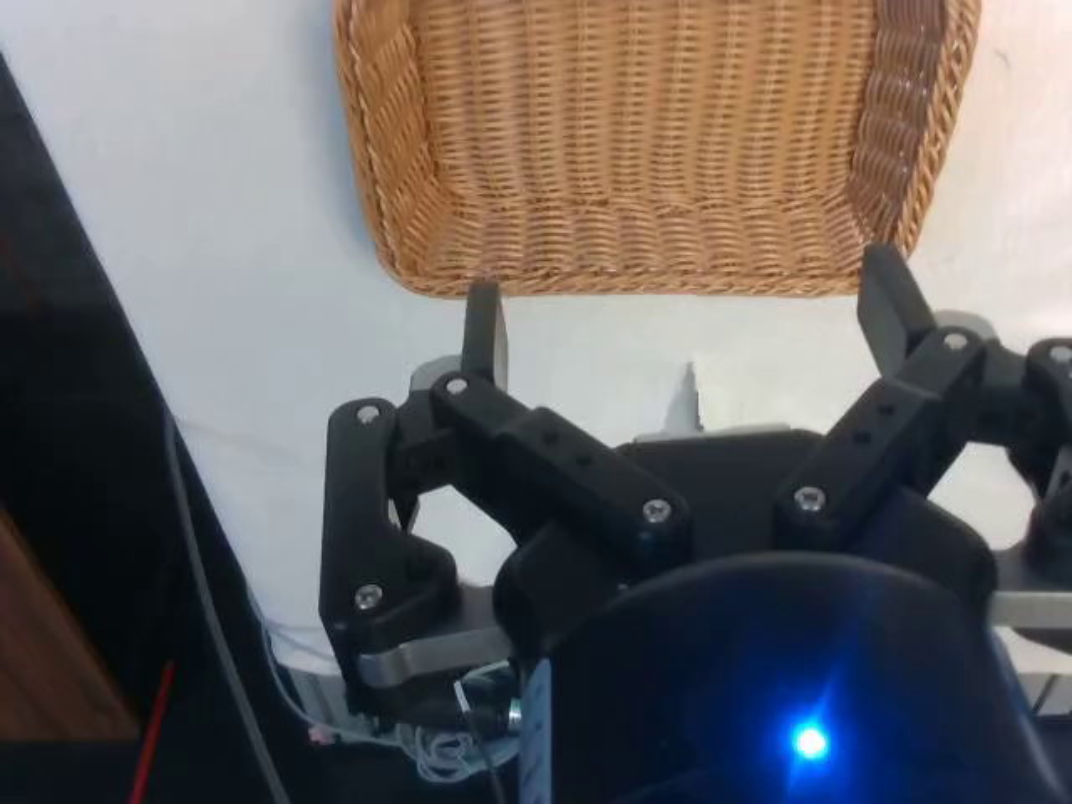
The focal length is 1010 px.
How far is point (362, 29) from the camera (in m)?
0.47
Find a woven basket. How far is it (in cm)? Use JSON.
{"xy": [553, 146], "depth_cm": 56.8}
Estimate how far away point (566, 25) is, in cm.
52.1
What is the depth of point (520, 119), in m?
0.56
